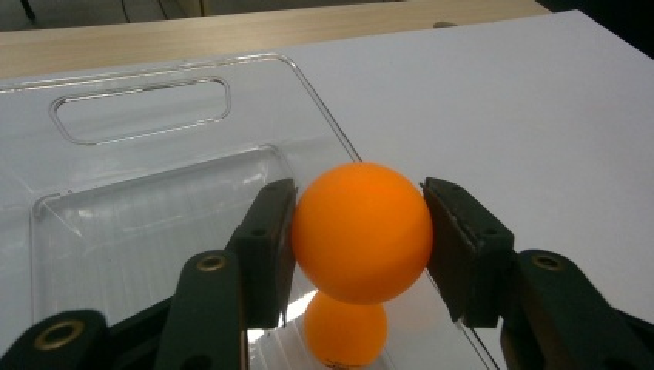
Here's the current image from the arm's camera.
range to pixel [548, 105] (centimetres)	35.3
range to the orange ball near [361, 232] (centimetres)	7.0
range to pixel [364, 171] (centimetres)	7.7
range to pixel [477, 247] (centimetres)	6.6
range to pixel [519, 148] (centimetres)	30.2
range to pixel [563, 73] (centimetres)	40.0
